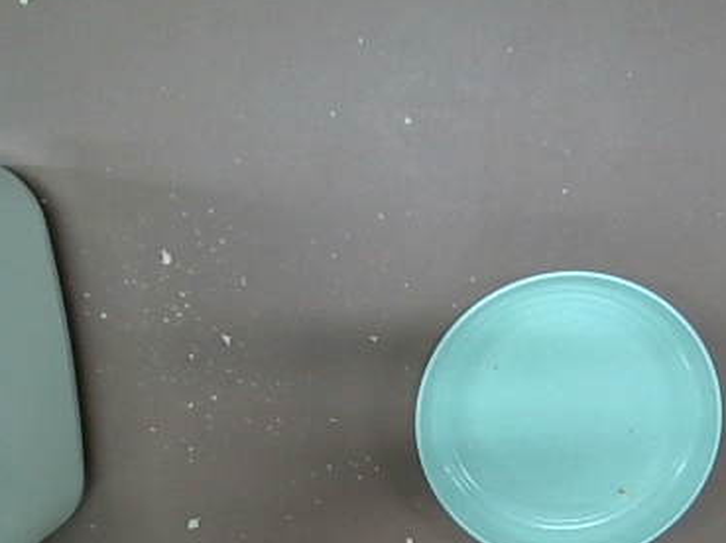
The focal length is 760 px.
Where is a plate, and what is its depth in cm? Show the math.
Location: (573, 408)
Opposite edges: (416, 419), (721, 419)
Apparent span = 721 - 416 = 305 px
True span ≈ 19.9 cm
Depth = focal length × true span / apparent span = 760 × 19.9 / 305 = 49.6 cm
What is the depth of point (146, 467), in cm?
52.3
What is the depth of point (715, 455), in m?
0.522
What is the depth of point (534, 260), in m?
0.498
